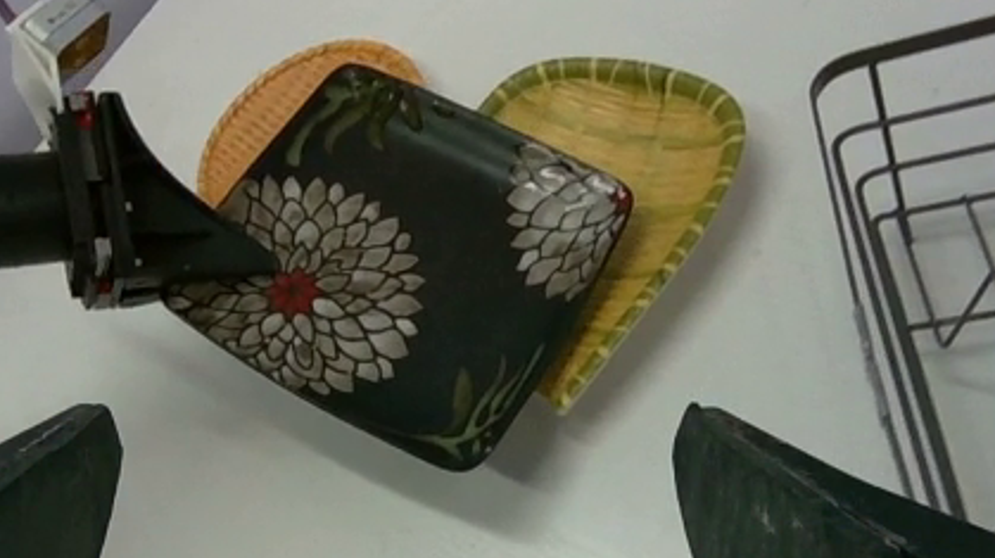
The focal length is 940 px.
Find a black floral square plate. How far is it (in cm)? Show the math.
Location: (442, 243)
Opposite edges: (321, 405), (475, 115)
Size in pixels = sqrt((475 - 321)^2 + (405 - 115)^2) = 328 px
True size ≈ 18.3 cm
Depth = focal length * true size / size in pixels = 940 * 18.3 / 328 = 52.4 cm
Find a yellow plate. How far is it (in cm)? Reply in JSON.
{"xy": [649, 124], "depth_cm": 53.2}
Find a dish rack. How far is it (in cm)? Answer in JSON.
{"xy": [986, 143], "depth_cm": 45.9}
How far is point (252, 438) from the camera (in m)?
0.55
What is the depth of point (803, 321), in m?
0.45
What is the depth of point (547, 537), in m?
0.45
